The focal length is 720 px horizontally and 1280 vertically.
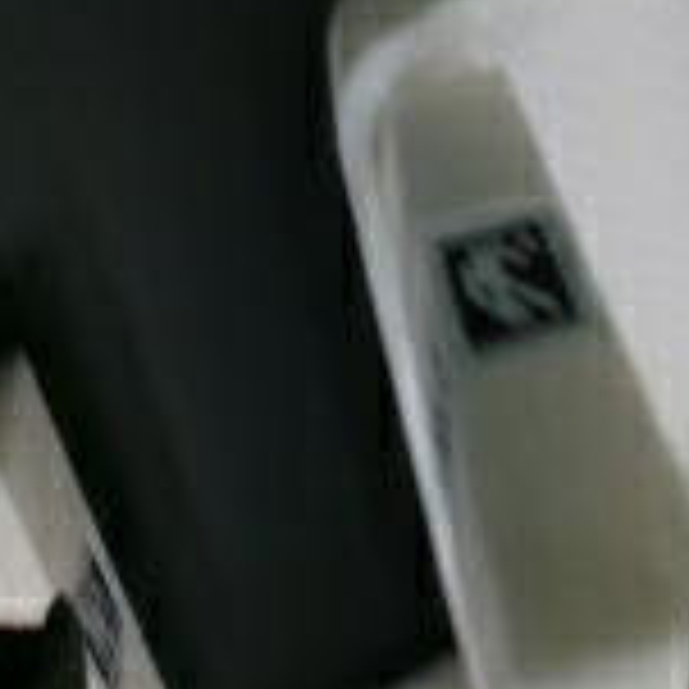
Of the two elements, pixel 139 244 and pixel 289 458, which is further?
pixel 289 458

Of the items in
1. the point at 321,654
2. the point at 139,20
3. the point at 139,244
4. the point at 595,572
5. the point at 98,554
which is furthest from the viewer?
the point at 321,654

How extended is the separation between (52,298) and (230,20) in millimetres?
75

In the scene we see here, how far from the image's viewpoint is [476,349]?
127 mm

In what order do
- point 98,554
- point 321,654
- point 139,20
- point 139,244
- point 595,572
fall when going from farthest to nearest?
point 321,654 > point 98,554 > point 139,244 > point 139,20 > point 595,572

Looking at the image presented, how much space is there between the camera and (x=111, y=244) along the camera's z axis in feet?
0.710

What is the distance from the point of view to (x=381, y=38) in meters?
0.176

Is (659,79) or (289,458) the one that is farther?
(289,458)

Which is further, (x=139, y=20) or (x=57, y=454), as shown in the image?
(x=57, y=454)

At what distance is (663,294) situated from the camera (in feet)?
0.769

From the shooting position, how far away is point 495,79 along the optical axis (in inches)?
6.84

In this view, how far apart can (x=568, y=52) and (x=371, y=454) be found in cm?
9.8

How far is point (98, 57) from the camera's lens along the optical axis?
7.80 inches

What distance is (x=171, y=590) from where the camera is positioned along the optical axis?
0.261m

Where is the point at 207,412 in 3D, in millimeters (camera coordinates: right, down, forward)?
(-45, 13, 239)

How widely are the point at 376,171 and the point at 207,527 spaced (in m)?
0.109

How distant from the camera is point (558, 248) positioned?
0.136 metres

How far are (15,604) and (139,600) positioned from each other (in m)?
0.056

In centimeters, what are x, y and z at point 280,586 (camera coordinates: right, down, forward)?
(-2.3, 5.0, 26.5)

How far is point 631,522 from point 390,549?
165 mm

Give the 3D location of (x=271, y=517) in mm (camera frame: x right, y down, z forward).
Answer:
(-26, 34, 255)

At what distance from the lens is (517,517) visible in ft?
0.357

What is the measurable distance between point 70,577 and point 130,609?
40mm
